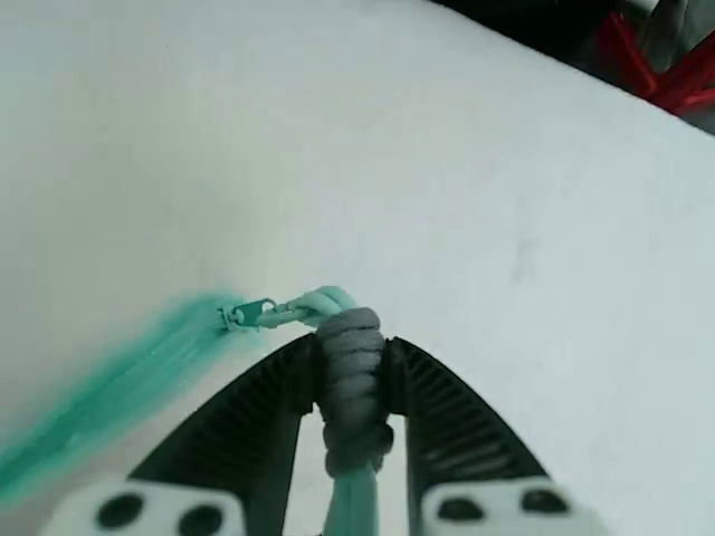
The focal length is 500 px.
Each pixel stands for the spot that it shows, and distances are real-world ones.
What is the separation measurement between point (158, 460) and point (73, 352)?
190mm

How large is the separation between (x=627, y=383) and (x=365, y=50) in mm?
251

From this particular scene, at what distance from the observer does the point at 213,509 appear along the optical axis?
0.238ft

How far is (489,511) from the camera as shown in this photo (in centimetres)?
7.5

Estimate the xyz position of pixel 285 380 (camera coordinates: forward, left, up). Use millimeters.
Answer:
(115, 19, -26)

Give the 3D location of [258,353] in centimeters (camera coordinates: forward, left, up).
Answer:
(24.3, 5.3, -4.1)

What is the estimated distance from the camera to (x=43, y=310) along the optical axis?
0.245 metres

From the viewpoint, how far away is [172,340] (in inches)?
9.78

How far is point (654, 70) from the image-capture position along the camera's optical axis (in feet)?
3.523

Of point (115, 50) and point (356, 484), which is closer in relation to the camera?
point (356, 484)

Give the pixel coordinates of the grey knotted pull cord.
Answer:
(349, 347)

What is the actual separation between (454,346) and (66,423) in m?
0.192

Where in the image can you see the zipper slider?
(251, 314)

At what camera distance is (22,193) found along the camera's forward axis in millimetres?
257

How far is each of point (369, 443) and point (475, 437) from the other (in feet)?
0.115

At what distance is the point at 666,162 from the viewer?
1.083 ft

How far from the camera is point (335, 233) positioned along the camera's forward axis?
0.920 feet

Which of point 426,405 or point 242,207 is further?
point 242,207
